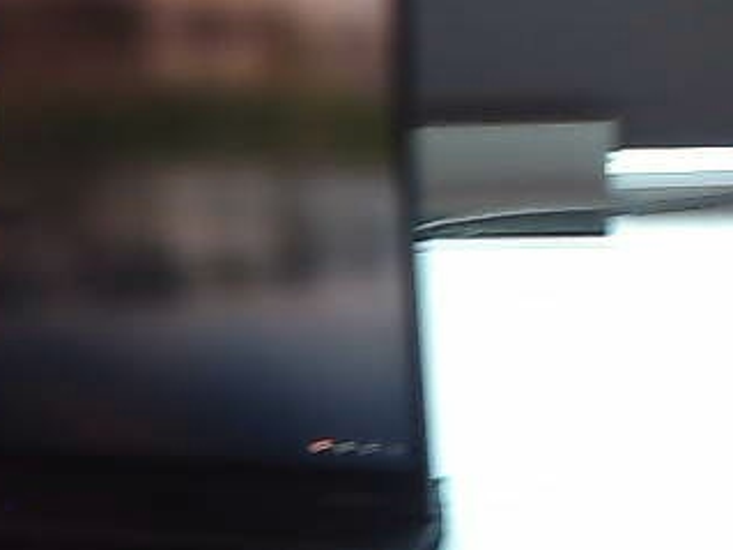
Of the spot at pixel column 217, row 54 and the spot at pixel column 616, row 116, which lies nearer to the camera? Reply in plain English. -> The spot at pixel column 217, row 54, by the look of it.
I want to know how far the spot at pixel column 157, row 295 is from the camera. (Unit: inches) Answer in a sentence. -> The depth is 15.8 inches.
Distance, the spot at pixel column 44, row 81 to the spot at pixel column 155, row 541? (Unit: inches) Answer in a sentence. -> I get 6.8 inches.
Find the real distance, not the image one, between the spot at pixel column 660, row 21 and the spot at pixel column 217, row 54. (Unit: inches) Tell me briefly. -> About 19.2 inches apart.
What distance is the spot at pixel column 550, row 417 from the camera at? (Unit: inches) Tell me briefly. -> About 19.6 inches from the camera.
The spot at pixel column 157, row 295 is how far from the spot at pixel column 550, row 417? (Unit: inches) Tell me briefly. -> Approximately 7.9 inches.
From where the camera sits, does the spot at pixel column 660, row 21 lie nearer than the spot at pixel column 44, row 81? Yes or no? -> no
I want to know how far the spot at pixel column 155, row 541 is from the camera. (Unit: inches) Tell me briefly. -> 16.1 inches.
